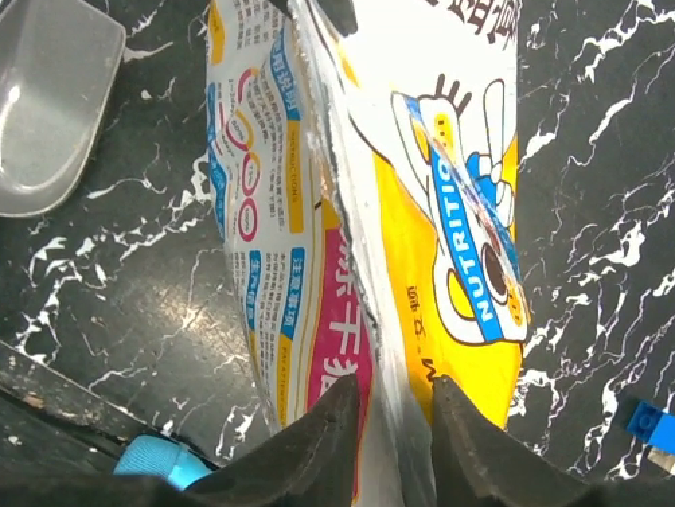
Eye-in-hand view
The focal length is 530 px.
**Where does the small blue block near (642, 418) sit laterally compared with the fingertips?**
Something like 22.4 cm right.

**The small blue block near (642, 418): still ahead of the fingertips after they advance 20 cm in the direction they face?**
no

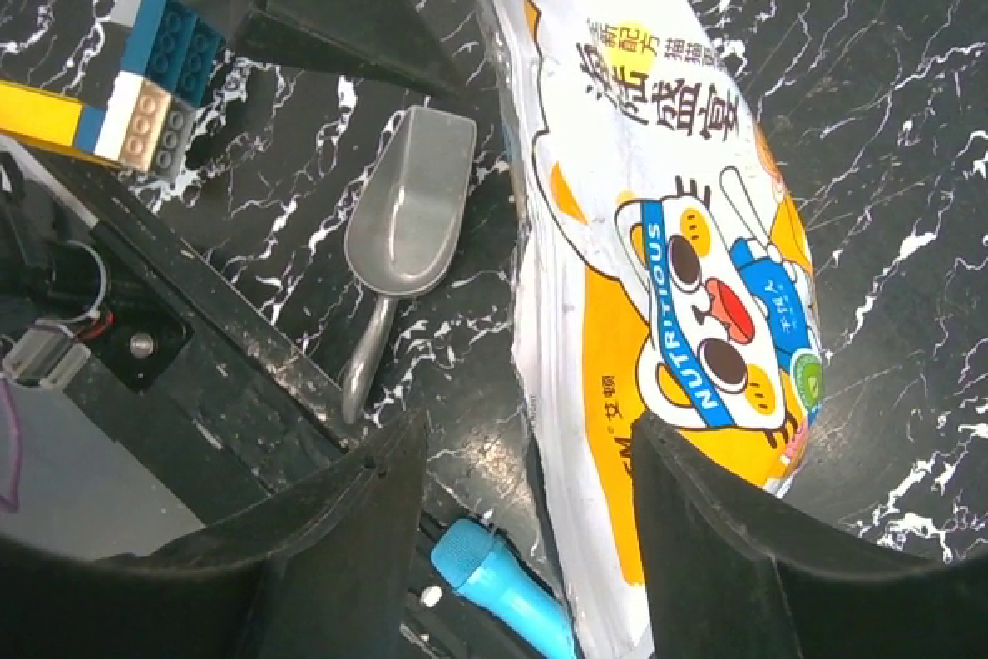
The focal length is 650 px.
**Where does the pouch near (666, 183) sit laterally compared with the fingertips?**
Something like 6.0 cm right.

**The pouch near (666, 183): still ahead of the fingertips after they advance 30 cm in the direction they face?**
no

